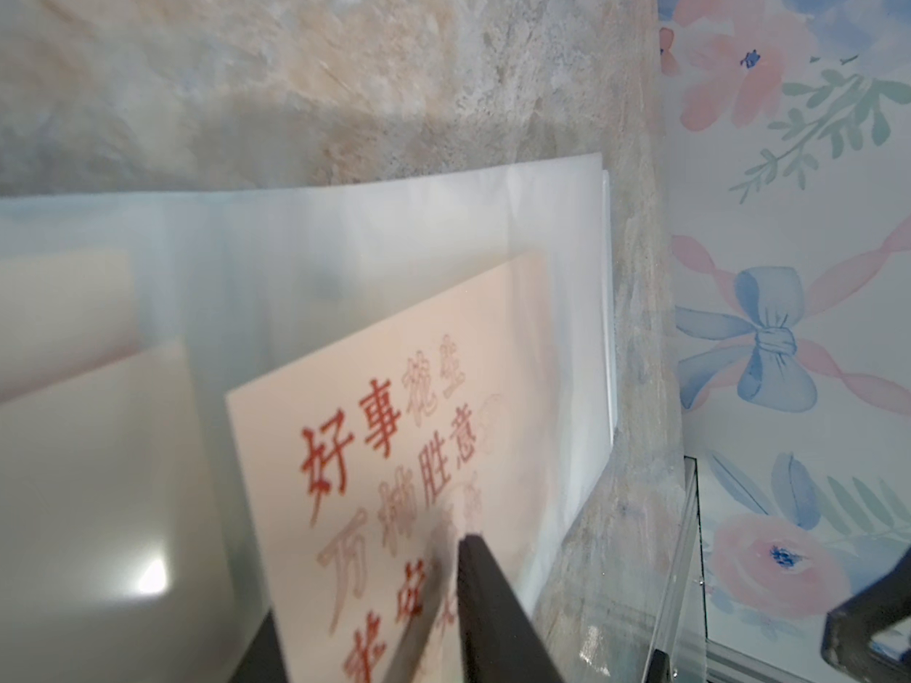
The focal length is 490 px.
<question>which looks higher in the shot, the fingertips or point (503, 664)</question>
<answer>In the shot, the fingertips appear higher than point (503, 664).</answer>
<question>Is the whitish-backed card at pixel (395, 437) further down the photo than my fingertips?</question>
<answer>No.</answer>
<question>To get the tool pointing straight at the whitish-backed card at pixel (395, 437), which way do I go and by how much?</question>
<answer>In the wrist camera view, aligning the jaws with the whitish-backed card at pixel (395, 437) takes a move of 0.0cm to the left and 2.5cm up.</answer>
